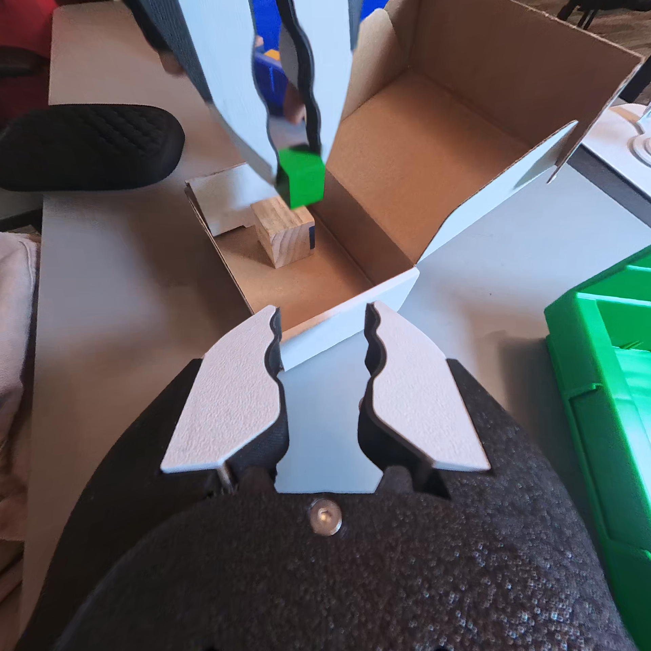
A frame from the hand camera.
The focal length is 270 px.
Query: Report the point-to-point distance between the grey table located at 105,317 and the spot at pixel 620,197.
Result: 52.4 cm
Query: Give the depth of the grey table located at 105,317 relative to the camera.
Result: 21.3 cm
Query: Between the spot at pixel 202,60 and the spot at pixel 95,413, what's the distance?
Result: 20.8 cm
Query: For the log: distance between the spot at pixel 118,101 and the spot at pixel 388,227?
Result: 41.0 cm
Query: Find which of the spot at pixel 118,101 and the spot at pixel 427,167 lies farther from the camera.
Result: The spot at pixel 118,101
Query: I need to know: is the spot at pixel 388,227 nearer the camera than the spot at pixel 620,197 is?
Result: Yes
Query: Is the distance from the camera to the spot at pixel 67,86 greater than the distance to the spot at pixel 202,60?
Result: Yes
